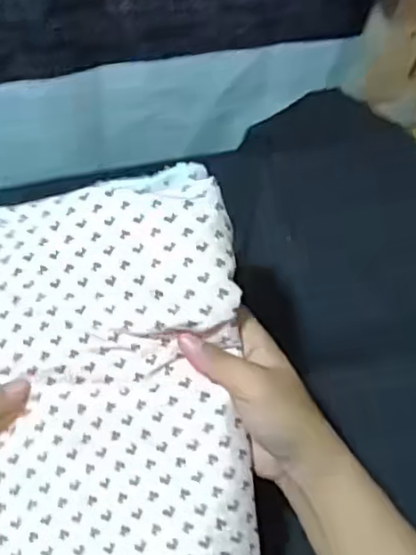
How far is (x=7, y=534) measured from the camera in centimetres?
41.2

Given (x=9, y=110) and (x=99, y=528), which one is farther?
(x=9, y=110)

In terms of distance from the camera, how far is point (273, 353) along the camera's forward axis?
0.42 metres

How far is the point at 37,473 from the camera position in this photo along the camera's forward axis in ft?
1.38

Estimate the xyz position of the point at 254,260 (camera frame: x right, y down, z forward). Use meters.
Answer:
(0.039, -0.015, 0.610)

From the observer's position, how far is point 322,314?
606 mm

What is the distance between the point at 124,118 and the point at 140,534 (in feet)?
1.81

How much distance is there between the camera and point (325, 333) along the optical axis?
0.60m

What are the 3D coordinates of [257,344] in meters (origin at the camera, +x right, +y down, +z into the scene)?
(0.029, 0.041, 0.420)

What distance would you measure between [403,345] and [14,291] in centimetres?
34.2

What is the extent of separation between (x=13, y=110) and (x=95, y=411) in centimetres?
47.7

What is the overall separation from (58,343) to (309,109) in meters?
0.46

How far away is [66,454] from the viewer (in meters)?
0.42

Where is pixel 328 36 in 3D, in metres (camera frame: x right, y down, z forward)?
(0.142, -0.293, 0.842)

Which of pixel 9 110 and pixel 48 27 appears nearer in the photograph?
pixel 48 27

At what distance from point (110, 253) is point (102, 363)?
6.8 centimetres

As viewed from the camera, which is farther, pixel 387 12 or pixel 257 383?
pixel 387 12

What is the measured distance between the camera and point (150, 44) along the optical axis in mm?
755

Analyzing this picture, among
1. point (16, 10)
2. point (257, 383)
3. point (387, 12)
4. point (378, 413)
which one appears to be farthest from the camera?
point (387, 12)

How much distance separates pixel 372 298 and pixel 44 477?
337 millimetres

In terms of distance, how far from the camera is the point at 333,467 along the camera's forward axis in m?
0.41

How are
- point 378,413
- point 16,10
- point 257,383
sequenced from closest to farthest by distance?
point 257,383
point 378,413
point 16,10

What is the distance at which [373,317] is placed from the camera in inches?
24.20
